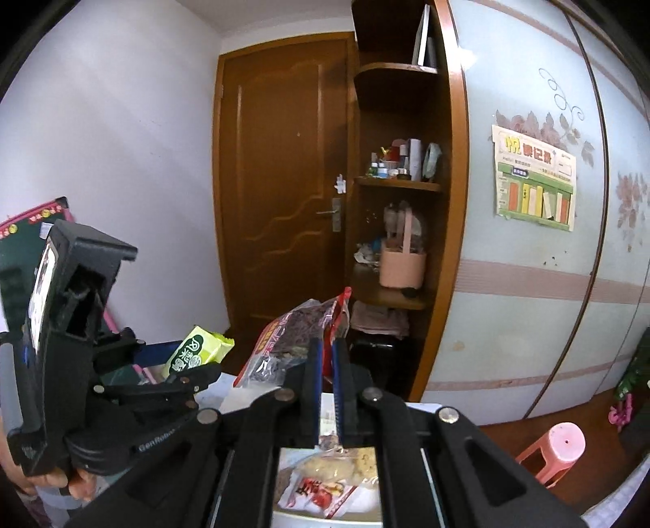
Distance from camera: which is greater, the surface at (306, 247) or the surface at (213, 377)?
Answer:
The surface at (306, 247).
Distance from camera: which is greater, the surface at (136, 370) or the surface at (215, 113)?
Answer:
The surface at (215, 113).
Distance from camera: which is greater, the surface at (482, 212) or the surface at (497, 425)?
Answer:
The surface at (497, 425).
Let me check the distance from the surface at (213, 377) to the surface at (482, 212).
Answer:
Approx. 79.6 cm.
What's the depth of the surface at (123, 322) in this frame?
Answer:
Approx. 83.3 cm.
